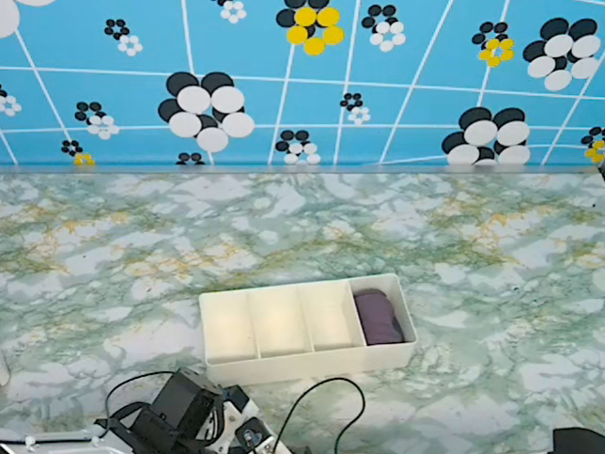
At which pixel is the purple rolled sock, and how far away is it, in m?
(378, 317), 0.970 m
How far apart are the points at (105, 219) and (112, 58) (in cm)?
26.3
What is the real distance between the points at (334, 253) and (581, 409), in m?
0.413
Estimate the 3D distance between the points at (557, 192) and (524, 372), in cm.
36.8
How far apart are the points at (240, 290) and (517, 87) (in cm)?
56.2
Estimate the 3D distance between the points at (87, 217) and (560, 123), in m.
0.825
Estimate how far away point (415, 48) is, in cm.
108.3
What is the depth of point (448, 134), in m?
1.224
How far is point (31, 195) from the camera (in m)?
1.192
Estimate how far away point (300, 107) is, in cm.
117.8
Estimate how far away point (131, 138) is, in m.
1.226
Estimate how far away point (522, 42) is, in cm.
107.5
